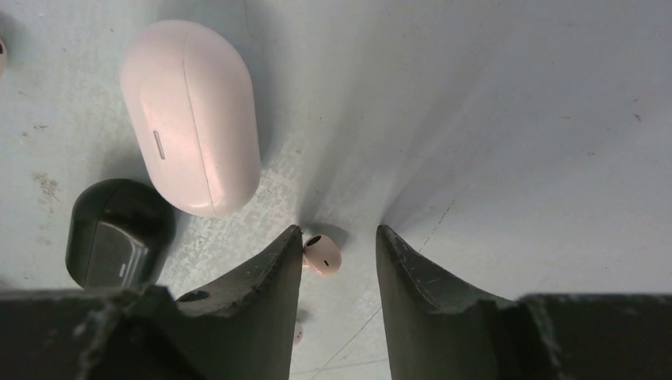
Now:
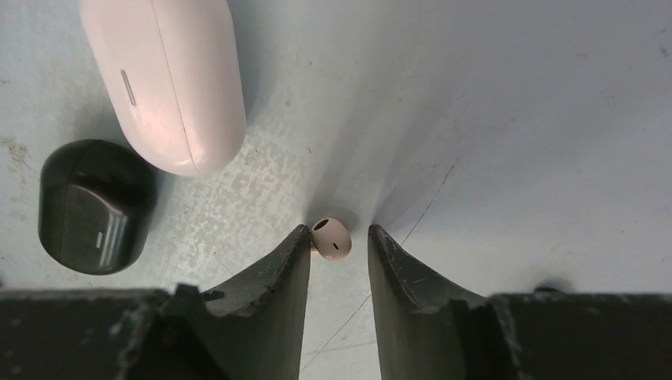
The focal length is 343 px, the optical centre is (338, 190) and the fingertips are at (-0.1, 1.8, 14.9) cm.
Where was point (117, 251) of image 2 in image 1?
[137, 277]
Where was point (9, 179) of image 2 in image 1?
[39, 209]
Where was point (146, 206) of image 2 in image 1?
[165, 239]
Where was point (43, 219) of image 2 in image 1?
[71, 248]
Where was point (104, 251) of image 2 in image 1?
[125, 278]
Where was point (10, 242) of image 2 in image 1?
[34, 264]
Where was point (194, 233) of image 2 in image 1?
[207, 260]
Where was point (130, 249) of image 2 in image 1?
[148, 276]
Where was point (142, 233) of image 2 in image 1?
[160, 262]
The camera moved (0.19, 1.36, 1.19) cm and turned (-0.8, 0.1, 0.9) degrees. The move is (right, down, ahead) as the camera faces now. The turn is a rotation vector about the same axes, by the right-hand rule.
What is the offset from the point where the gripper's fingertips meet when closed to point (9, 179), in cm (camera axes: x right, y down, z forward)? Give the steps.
Match in image 1: (39, 209)
Lens distortion: small
With the camera's turn undone = (39, 209) rotated by (0.8, -0.1, -0.9) degrees = (38, 209)
Shift in y = 209 - 179 = 30 px
Pixels from centre = 209 - 190 = 19 px
Depth = (focal length · move down - pixels from centre · move ahead) / shift = (343 · 1.36 - 19 · 1.19) / 30 = (466.48 - 22.61) / 30 = 443.87 / 30 = 14.8 cm
Right of the camera ≈ -14.4 cm
Down from the camera ≈ -0.5 cm
Offset = (right, down, depth) - fingertips = (-14.4, -0.5, 14.8) - (-0.1, 1.8, 14.9) = (-14.3, -2.3, -0.1) cm
Between the fingers? no
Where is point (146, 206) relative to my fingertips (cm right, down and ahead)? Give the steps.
Match in image 1: (165, 239)
Lens distortion: small
With the camera's turn undone = (165, 239) rotated by (0.8, -0.1, -0.9) degrees = (165, 237)
Shift in y = 237 - 206 = 31 px
Pixels from centre = 237 - 190 = 47 px
Depth = (focal length · move down - pixels from centre · move ahead) / shift = (343 · 1.36 - 47 · 1.19) / 31 = (466.48 - 55.93) / 31 = 410.55 / 31 = 13.2 cm
Right of the camera = (x - centre x) · depth / focal length = (146 - 338) · 13.2 / 343 = -7.4 cm
Down from the camera = (y - centre y) · depth / focal length = (206 - 190) · 13.2 / 343 = 0.6 cm
Offset = (right, down, depth) - fingertips = (-7.4, 0.6, 13.2) - (-0.1, 1.8, 14.9) = (-7.3, -1.2, -1.7) cm
Between the fingers? no
